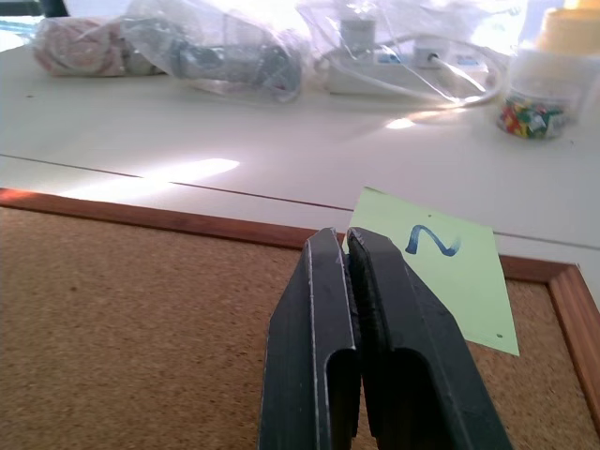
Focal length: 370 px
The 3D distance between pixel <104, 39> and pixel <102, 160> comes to 27 centimeters.
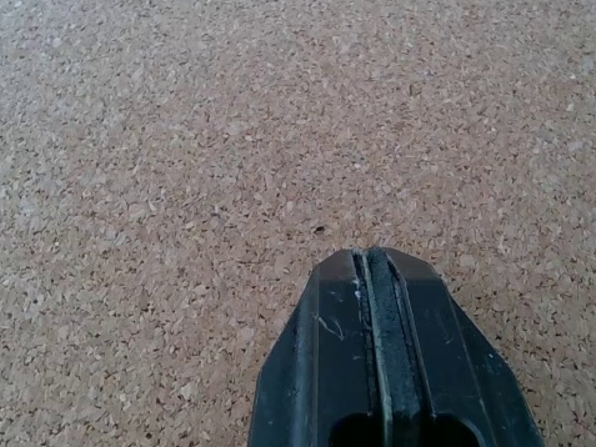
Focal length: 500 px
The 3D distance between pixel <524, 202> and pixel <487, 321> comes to 3 centimeters.
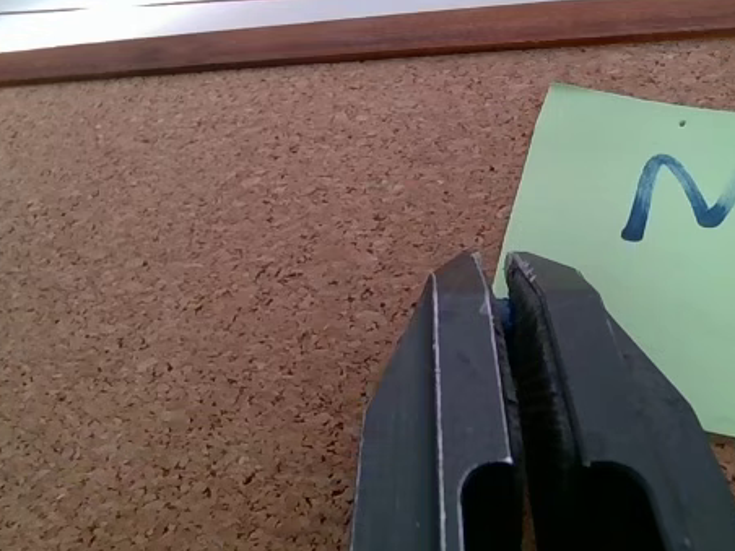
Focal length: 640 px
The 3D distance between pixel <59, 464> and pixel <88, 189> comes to 7 centimeters.
